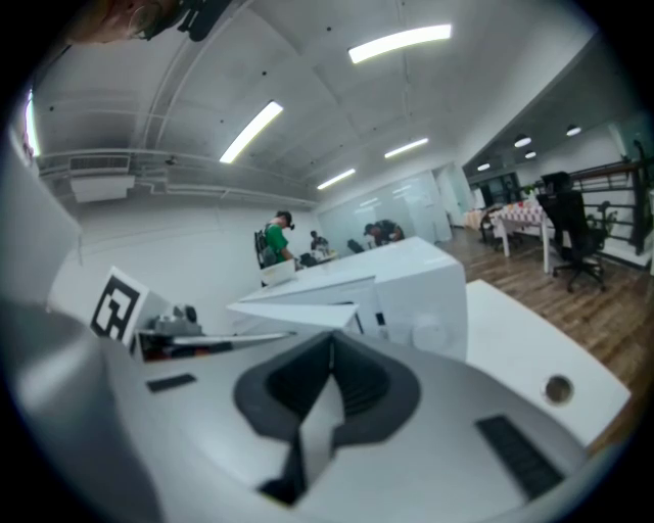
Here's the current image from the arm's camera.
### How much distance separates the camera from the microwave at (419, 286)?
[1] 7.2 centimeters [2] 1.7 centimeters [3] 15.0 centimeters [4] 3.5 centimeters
3

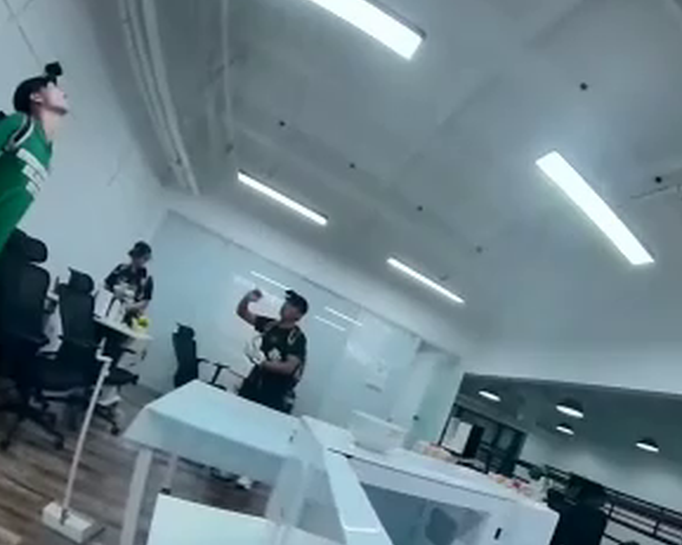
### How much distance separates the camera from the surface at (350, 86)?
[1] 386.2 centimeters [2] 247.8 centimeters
1

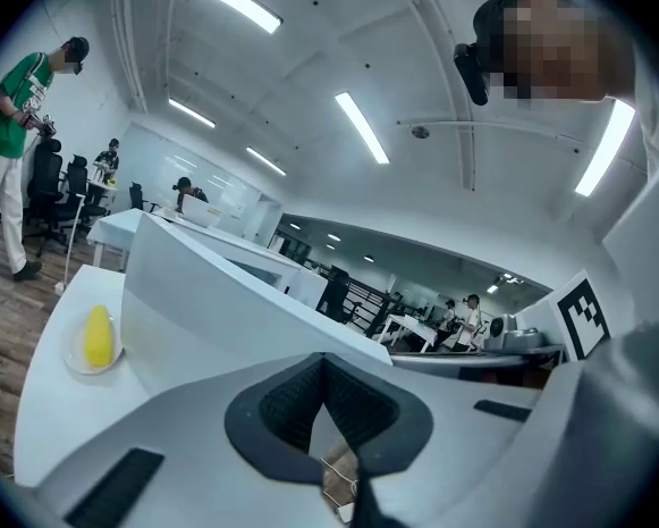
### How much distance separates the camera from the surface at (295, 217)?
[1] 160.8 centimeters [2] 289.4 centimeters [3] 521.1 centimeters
3

